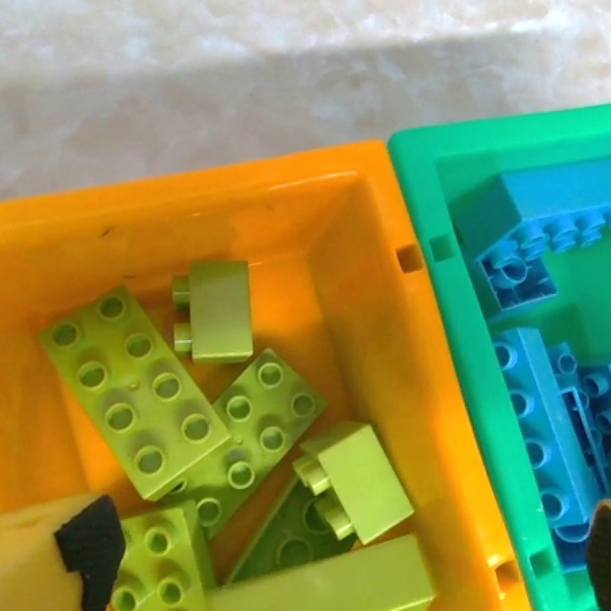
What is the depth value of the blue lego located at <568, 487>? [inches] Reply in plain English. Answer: The blue lego located at <568, 487> has a depth from the camera of 6.5in.
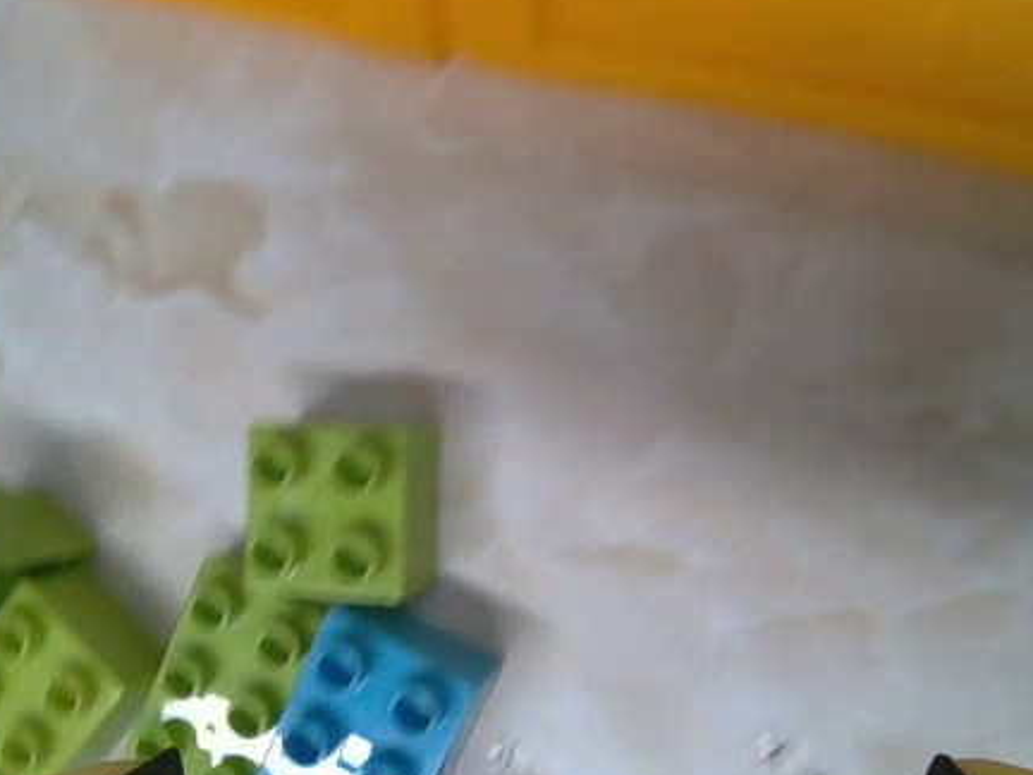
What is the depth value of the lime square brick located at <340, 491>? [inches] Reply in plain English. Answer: The lime square brick located at <340, 491> has a depth from the camera of 6.6in.
